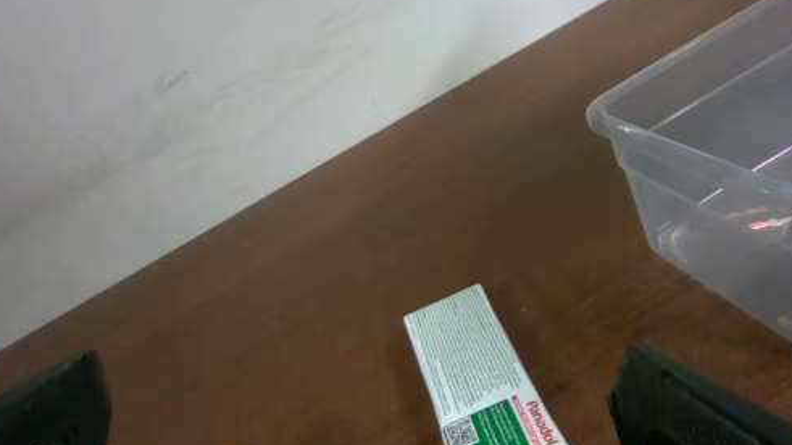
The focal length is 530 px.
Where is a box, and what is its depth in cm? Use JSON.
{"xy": [502, 436], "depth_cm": 23.0}
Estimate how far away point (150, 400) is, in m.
0.415
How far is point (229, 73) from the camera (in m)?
0.574
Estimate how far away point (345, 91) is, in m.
0.610
